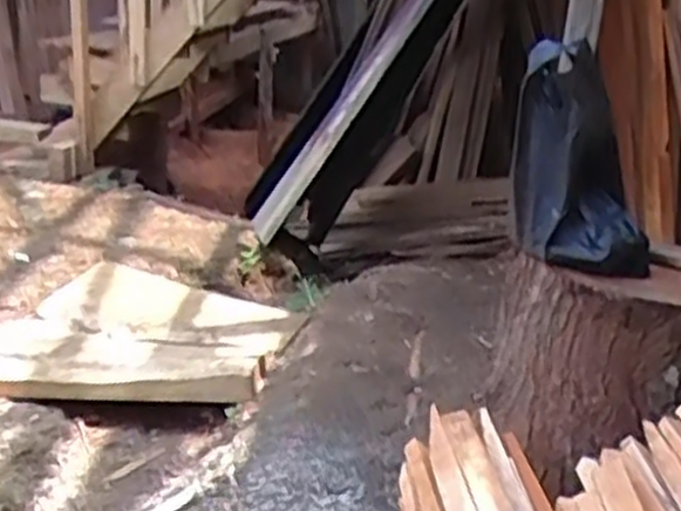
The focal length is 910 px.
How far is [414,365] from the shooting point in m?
2.034

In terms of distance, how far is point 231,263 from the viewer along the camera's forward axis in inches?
102.81

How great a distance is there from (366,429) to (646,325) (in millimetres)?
754

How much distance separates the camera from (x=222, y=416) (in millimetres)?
1867

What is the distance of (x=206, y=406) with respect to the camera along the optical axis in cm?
187.8

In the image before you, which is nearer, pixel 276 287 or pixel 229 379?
pixel 229 379

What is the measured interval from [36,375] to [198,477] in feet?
1.504

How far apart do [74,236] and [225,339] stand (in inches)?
29.19

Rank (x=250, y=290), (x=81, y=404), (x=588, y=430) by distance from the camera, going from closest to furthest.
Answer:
(x=588, y=430) → (x=81, y=404) → (x=250, y=290)

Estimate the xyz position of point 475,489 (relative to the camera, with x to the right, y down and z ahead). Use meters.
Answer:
(0.135, 0.235, 0.910)

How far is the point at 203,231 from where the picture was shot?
2.654 meters

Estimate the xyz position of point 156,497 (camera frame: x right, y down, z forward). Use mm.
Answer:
(-344, 452, 1691)

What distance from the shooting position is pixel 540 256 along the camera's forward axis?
1228 millimetres

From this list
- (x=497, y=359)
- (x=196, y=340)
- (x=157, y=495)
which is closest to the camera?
(x=497, y=359)

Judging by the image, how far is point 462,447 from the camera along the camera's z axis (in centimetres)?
99.1

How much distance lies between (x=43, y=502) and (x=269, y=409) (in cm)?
44.4

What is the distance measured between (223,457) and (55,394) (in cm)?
42.1

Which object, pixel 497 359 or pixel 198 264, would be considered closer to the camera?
pixel 497 359

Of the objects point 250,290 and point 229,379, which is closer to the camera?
point 229,379

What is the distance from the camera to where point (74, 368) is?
1901mm

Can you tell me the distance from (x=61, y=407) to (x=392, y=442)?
2.242ft

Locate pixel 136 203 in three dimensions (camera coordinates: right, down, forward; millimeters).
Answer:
(-654, -167, 2914)

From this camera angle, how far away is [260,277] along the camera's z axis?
260.8 cm
